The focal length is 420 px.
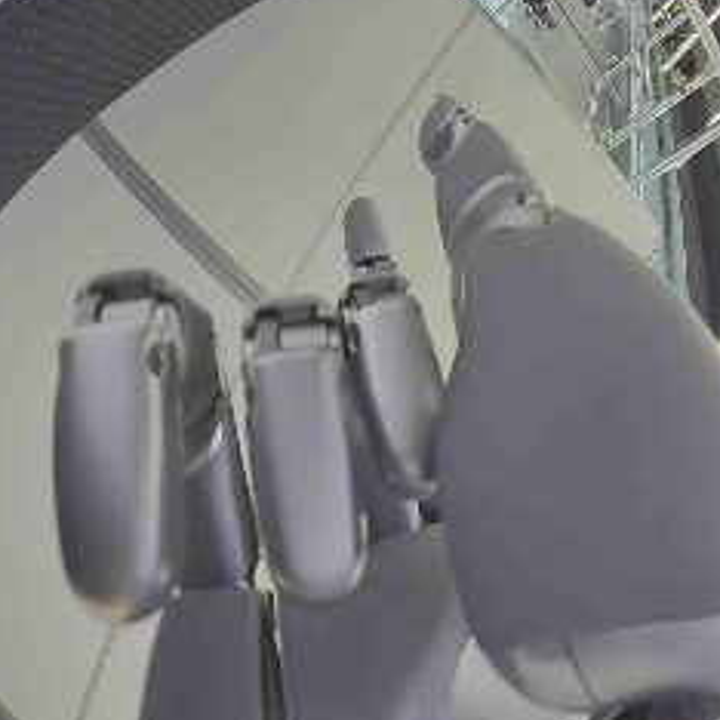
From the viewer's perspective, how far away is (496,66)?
115.6cm

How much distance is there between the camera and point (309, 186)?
1017 millimetres

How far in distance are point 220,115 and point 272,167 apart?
0.520ft

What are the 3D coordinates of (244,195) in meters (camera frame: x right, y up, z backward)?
(-0.273, 0.286, -0.924)

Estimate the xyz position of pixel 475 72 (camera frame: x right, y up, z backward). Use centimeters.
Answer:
(34.1, 74.2, -116.6)

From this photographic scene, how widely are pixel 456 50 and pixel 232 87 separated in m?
0.721

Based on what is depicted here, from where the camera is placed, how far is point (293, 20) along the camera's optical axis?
91.1cm

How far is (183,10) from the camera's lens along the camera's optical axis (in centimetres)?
28.0

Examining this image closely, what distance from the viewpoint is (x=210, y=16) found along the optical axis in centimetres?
32.4

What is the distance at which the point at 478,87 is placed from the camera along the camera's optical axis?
1.181 m

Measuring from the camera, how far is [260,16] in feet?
2.847

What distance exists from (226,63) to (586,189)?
1.190m

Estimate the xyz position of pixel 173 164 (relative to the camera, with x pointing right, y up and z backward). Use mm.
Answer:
(-410, 306, -824)

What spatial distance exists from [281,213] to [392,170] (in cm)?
35.7

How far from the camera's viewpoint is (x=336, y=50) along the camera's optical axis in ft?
3.239

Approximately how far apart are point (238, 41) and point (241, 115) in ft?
0.473

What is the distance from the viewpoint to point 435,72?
1.156m
